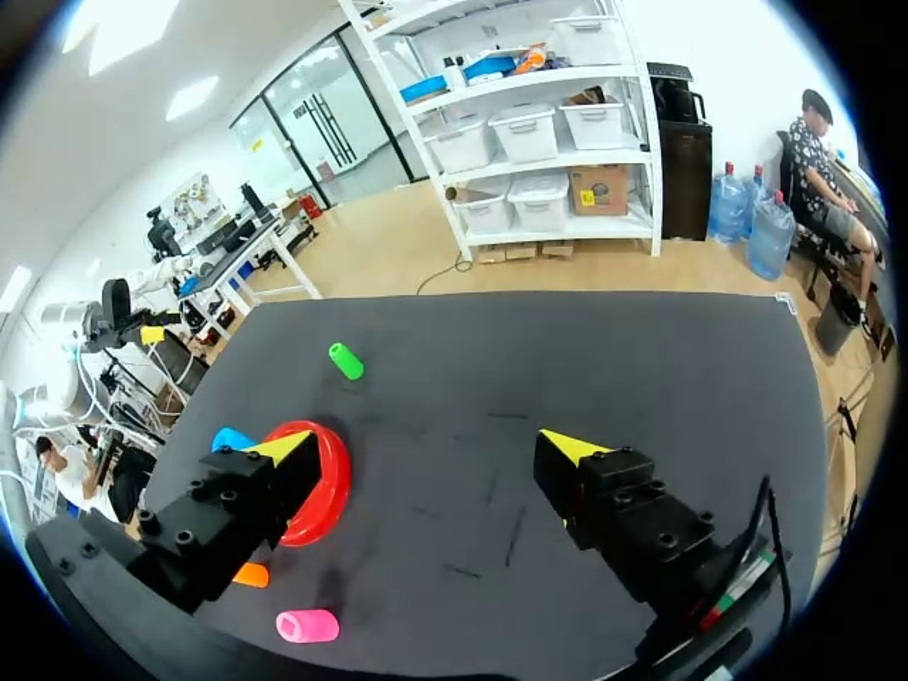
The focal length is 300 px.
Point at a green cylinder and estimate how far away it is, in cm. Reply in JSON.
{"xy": [342, 355], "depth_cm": 38.4}
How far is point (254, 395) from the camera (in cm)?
48.3
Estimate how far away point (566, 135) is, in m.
1.159
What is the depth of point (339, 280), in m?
2.267
